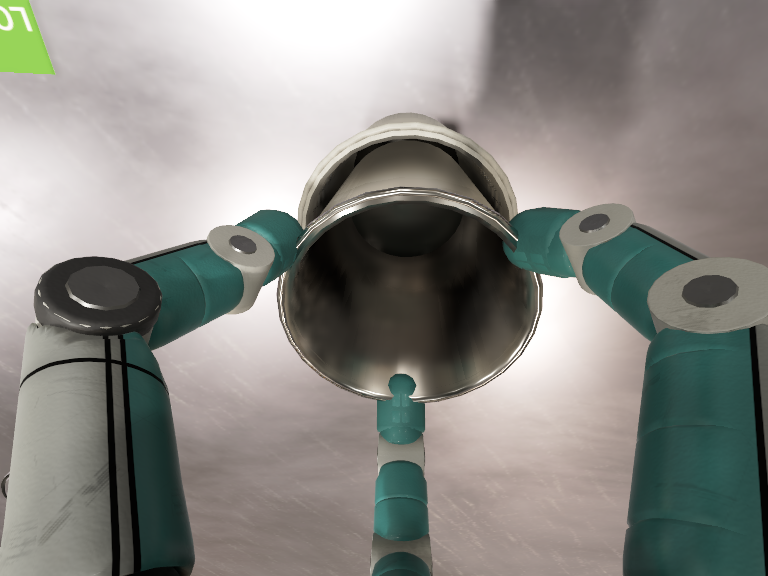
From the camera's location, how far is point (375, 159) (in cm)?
16.2

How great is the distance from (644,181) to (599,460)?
0.272 meters

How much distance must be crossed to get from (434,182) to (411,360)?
0.073m

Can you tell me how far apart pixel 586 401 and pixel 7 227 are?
447 mm

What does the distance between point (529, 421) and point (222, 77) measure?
1.127 ft

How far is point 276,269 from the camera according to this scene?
0.358 feet

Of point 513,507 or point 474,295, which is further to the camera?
point 513,507

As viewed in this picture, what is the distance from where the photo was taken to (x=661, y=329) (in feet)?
0.228

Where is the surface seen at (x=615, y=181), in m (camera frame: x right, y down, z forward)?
(0.135, -0.062, 0.241)

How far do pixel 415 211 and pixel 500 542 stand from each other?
450 millimetres

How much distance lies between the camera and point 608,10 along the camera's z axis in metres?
0.196

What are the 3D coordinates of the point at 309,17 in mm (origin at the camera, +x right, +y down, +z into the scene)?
(-37, -133, 203)

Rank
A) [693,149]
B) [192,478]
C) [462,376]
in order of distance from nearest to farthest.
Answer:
1. [462,376]
2. [693,149]
3. [192,478]

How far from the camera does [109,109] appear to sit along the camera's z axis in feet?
0.759

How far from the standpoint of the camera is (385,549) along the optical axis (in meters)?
0.122

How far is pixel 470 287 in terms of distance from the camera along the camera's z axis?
17.4 centimetres

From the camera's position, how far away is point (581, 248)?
0.094 metres

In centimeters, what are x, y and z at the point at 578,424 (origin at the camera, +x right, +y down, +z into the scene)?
(17.0, 11.9, 36.0)

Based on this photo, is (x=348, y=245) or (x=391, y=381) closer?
(x=391, y=381)

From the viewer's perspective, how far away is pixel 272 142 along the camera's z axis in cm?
23.7

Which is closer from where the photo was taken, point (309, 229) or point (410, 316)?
point (309, 229)

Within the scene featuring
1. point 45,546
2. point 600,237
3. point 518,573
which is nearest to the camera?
point 45,546

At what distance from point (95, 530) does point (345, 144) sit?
13.5cm
